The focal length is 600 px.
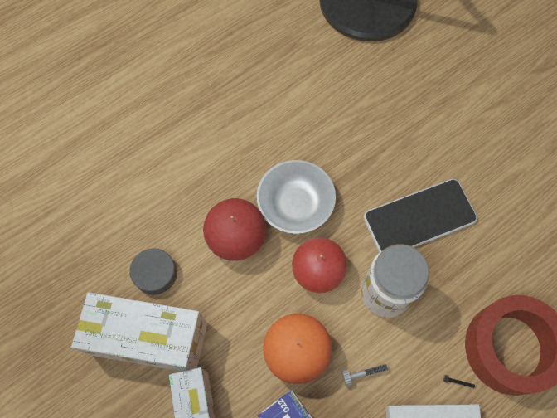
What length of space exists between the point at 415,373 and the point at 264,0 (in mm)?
584

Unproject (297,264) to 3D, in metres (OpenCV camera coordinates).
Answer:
(0.022, 0.066, 0.715)

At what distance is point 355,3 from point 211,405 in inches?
23.54

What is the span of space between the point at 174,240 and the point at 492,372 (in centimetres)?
42.0

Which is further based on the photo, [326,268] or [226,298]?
[226,298]

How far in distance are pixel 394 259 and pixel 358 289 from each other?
11.6 cm

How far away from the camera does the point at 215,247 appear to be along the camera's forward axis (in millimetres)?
722

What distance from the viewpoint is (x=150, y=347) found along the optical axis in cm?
65.8

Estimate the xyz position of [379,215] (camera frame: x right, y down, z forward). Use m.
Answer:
(0.132, 0.008, 0.780)

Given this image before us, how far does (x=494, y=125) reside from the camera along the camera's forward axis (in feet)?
2.734

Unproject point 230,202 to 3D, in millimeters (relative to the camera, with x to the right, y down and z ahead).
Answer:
(-58, -8, 728)

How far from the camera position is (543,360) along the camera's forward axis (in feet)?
2.318

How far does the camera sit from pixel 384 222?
776mm

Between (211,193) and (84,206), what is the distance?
6.52 inches

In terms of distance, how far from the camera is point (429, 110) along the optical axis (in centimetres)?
84.3

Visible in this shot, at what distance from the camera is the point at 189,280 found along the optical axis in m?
0.762

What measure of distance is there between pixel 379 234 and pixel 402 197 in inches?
2.42

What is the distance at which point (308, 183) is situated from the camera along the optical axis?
79.8 centimetres

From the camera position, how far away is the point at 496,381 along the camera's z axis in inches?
26.49
